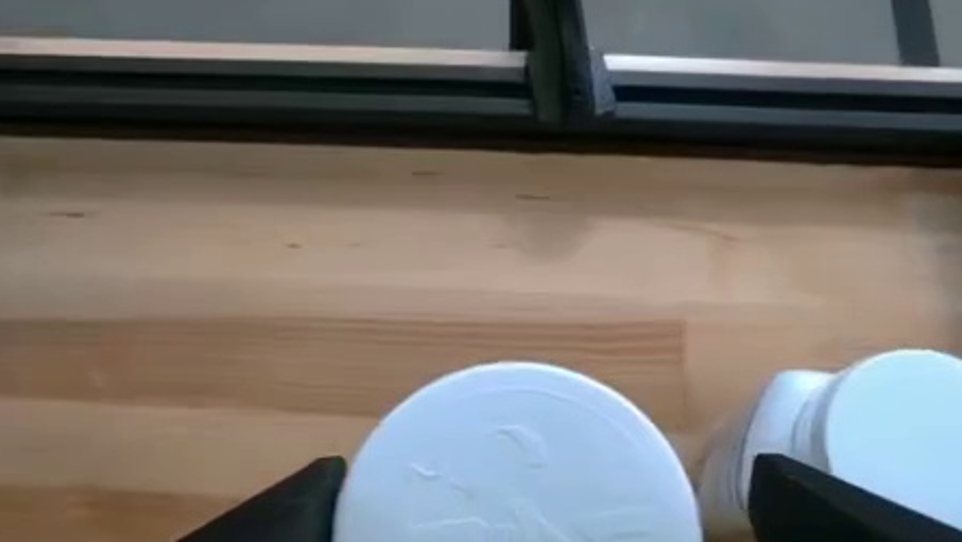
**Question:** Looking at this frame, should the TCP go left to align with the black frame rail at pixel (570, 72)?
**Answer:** no

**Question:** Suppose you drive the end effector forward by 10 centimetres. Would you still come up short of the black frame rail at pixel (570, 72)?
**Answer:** yes

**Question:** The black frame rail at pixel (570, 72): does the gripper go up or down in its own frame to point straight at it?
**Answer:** up

